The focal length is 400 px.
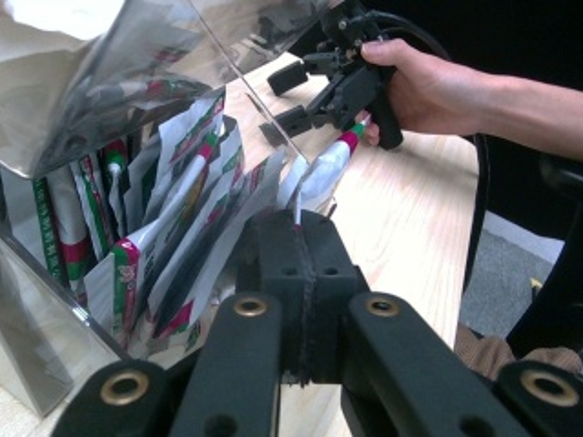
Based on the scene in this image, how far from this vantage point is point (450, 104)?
1.166 feet

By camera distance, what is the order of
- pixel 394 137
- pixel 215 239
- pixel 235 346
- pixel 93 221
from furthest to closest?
pixel 394 137 > pixel 215 239 > pixel 93 221 > pixel 235 346

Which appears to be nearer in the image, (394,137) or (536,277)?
(394,137)

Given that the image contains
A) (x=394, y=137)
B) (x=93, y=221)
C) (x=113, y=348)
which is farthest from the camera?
(x=394, y=137)

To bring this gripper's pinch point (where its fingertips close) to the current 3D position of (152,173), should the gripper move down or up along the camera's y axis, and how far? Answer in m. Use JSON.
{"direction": "up", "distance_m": 0.023}

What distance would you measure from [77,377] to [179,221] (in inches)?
3.13

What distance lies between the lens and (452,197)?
0.397 m

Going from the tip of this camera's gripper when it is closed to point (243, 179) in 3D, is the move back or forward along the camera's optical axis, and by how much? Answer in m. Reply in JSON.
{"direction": "forward", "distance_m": 0.059}

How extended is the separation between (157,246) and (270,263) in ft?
0.159

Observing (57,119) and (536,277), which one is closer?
(57,119)

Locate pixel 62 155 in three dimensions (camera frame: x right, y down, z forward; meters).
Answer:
(-0.051, -0.014, 0.083)

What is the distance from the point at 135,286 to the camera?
112 millimetres

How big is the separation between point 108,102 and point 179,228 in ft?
0.183

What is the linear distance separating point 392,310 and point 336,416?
6.05 inches

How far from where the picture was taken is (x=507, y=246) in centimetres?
153.6

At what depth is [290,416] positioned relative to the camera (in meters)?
0.195

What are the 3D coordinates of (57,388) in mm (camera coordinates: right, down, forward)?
(-98, 72, 157)

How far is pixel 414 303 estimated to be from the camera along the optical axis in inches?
11.02

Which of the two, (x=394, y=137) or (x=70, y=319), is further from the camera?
(x=394, y=137)

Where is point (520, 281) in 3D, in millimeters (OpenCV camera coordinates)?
(771, 214, 1412)

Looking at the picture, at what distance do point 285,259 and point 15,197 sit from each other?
0.088m

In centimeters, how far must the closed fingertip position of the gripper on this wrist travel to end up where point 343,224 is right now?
20.7

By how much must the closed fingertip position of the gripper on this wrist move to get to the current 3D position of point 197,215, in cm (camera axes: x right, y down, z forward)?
(-3.1, -0.8, 1.9)

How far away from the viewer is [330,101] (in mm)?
351

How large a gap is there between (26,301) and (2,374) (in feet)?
0.205

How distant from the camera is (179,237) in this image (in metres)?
0.129

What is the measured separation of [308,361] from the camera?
8.4 centimetres
